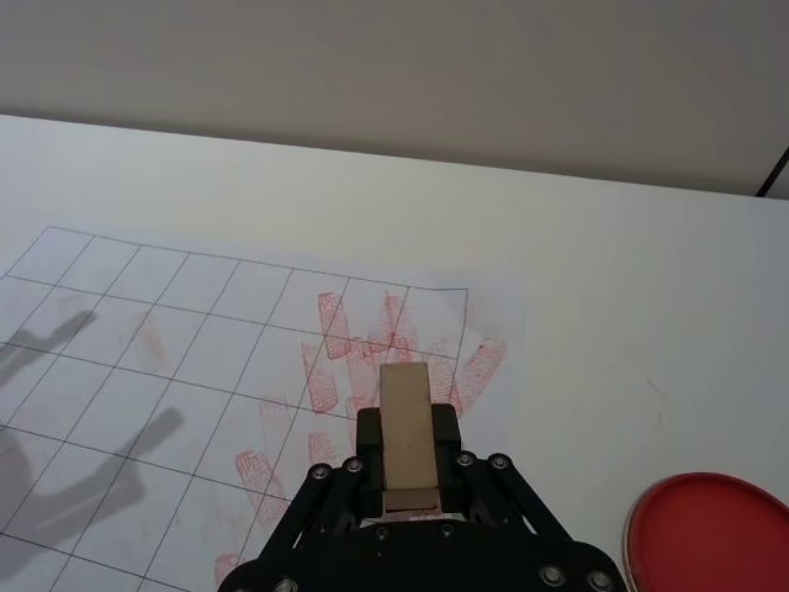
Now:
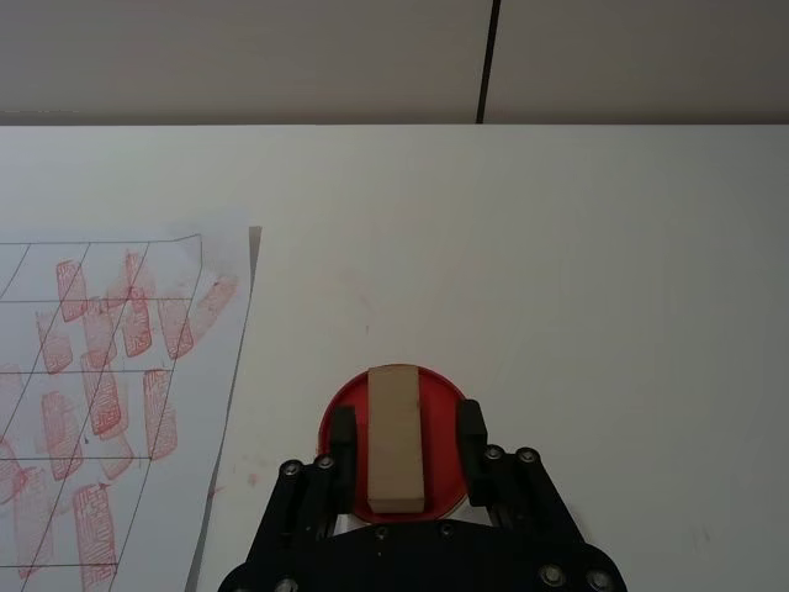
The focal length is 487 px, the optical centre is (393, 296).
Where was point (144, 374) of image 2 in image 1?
hidden
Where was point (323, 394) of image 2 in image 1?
[610, 499]
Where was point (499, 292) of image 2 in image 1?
out of view
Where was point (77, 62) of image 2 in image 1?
[354, 97]
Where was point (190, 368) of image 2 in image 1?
hidden
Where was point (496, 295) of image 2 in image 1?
out of view
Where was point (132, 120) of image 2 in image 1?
[383, 155]
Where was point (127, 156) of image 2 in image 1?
[381, 191]
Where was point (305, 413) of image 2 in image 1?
[590, 518]
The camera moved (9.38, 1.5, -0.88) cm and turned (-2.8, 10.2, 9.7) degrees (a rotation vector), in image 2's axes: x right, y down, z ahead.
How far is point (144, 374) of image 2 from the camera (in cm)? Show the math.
Same point in image 1: hidden, so can't triangulate
Estimated depth: about 22.2 cm
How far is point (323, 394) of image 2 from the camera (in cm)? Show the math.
Same point in image 1: (610, 499)
Lens distortion: small
Without the rotation = (610, 499) rotated by (2.8, -10.2, -9.7) degrees = (536, 431)
Disparity in x = 536 - 323 = 213 px
Pixels from centre = 536 - 393 = 143 px
Depth = (focal length * move right - pixels from centre * move ahead) / disparity = (487 * 9.38 - 143 * (-0.88)) / 213 = (4568.06 - (-125.84)) / 213 = 4693.9 / 213 = 22.0 cm
